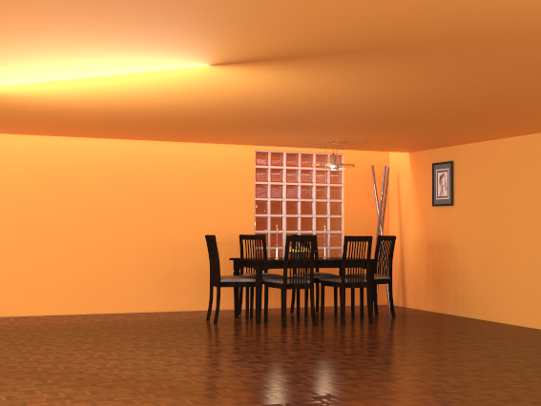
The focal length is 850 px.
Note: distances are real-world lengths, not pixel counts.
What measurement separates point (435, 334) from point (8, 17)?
185 inches

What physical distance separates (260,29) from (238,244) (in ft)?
18.2

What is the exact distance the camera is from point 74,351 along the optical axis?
5879 millimetres

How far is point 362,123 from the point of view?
6821mm

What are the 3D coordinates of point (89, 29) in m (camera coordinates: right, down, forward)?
(-0.78, -0.75, 3.63)

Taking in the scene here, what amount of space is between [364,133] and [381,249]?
2181 mm

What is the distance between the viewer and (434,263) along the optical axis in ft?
29.2

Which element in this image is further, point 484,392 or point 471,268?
point 471,268

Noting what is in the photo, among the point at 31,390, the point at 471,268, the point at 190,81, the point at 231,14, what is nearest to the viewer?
the point at 231,14

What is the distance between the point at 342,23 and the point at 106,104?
2.74m

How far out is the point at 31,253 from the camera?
8202mm

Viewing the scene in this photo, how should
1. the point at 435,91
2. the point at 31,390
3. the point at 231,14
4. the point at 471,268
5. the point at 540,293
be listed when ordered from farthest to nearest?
the point at 471,268
the point at 540,293
the point at 435,91
the point at 31,390
the point at 231,14

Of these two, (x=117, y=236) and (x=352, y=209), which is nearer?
(x=117, y=236)

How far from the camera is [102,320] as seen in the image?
7.83m

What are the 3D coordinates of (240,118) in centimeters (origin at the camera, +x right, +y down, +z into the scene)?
(-23, -66, 657)

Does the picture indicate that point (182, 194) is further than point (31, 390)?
Yes

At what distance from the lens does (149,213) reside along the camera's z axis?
8669 millimetres

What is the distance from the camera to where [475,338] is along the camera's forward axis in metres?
6.72

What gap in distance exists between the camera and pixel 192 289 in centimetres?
882

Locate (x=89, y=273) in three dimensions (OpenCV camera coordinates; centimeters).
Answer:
(-180, 70, 841)

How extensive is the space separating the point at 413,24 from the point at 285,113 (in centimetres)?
280

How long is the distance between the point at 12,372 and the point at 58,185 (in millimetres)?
3556

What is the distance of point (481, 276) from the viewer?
817 cm
